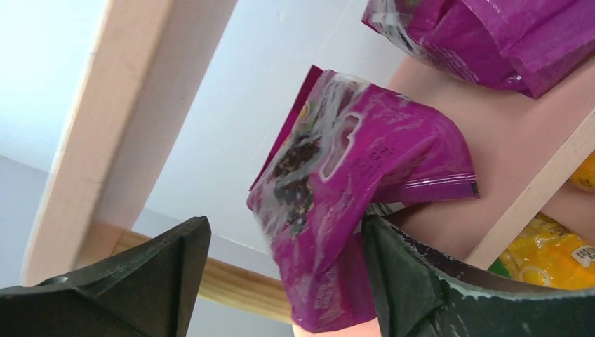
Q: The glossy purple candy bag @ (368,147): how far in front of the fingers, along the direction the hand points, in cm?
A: 2.2 cm.
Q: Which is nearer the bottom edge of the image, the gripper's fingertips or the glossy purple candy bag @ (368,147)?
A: The gripper's fingertips.
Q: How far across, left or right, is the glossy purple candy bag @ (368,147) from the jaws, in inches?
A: 1.5 in to the right.
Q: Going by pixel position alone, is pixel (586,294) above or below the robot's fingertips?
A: Below.
